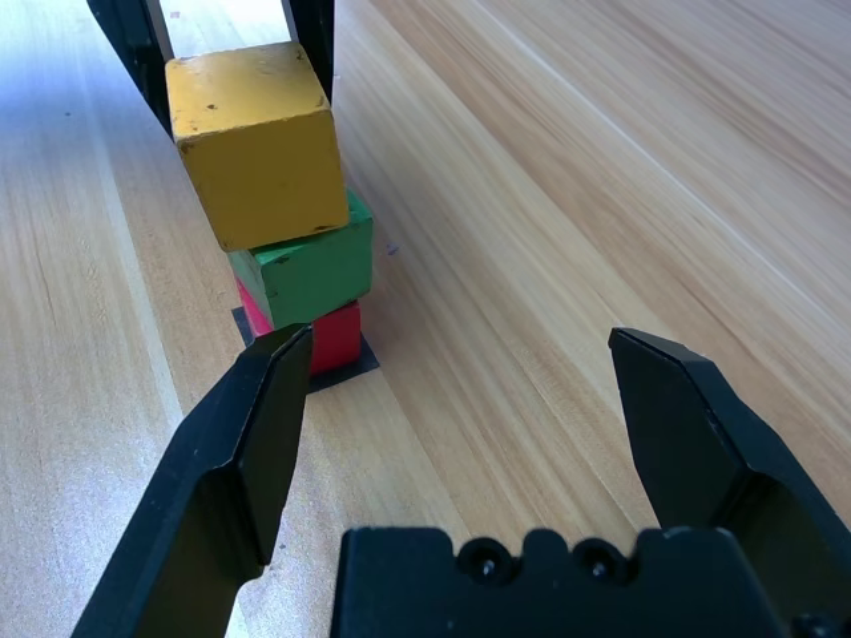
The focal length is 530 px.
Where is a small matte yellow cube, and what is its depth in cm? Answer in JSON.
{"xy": [253, 122], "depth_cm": 12.7}
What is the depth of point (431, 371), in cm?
23.1
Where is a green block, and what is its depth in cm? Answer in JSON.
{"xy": [306, 278], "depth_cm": 17.2}
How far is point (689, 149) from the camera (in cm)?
34.5
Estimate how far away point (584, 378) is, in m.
0.236
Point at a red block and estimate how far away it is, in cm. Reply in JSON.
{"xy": [335, 331], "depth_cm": 20.5}
